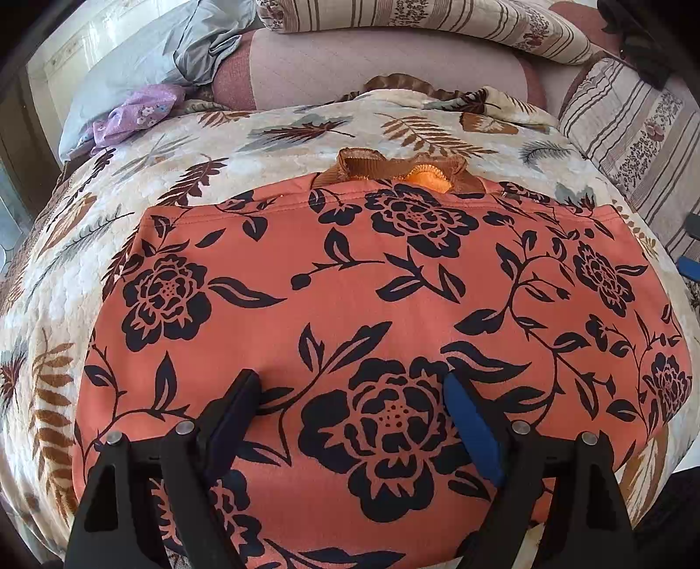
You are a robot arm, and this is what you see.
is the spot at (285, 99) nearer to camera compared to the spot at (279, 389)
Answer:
Nope.
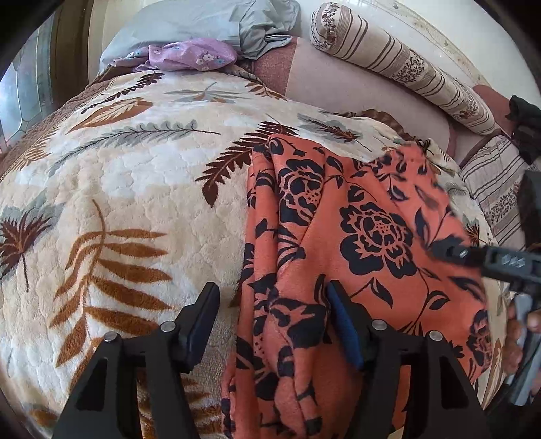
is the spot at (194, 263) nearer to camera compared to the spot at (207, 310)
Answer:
Nope.
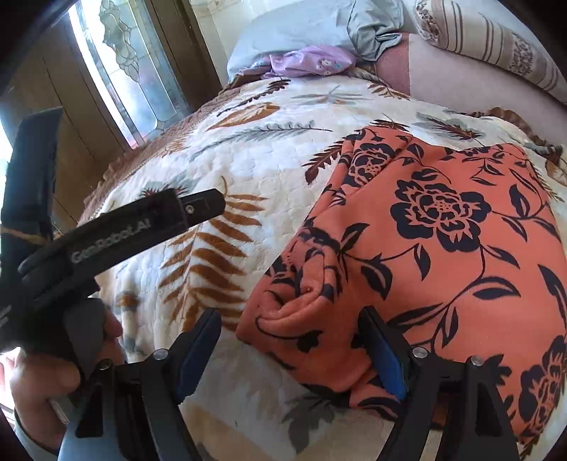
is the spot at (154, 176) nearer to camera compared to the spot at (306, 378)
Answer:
Nope.
